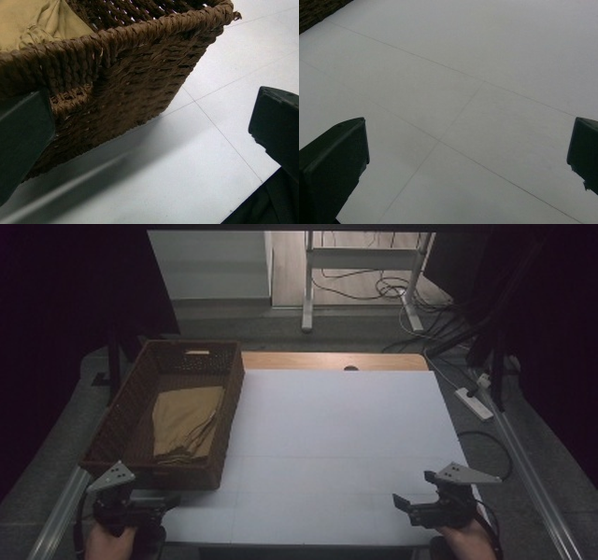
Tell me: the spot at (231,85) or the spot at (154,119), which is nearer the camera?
The spot at (154,119)
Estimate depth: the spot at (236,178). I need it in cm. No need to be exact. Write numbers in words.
Twenty centimetres
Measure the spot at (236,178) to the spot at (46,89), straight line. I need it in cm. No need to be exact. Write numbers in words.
Nineteen centimetres
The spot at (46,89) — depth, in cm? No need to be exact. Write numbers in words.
Seven centimetres
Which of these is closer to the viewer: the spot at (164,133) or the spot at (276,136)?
The spot at (276,136)
